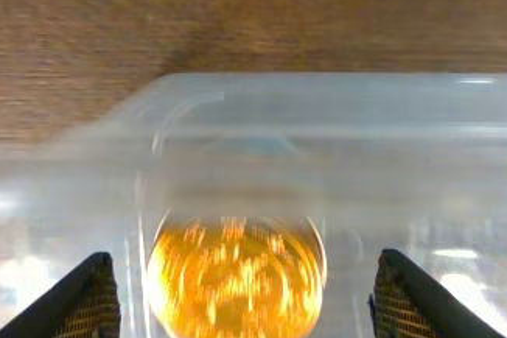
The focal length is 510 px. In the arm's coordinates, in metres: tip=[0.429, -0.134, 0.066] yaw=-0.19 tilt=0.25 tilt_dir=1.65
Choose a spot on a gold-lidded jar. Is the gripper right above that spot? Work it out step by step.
Gold-lidded jar: at (237, 267)
Spot straight below the gripper: (249, 246)
Offset right in the image ~ -0.003 m
Offset up in the image ~ -0.006 m
Image right, in the arm's axes = (cos(yaw), sin(yaw)) = (cos(-0.19), sin(-0.19)) = (0.982, -0.189)
Image up, in the arm's axes = (-sin(yaw), cos(yaw)) = (0.189, 0.982)
Move = offset right * image right + offset up * image up = -0.003 * (0.982, -0.189) + (-0.006) * (0.189, 0.982) = (-0.004, -0.005) m
Goal = tip + move = (0.429, -0.134) + (-0.004, -0.005) = (0.425, -0.139) m
Distance to move = sqrt((-0.004)**2 + (-0.005)**2) = 0.006 m
Lined up (within 0.02 m)? 0.006 < 0.02, so yes
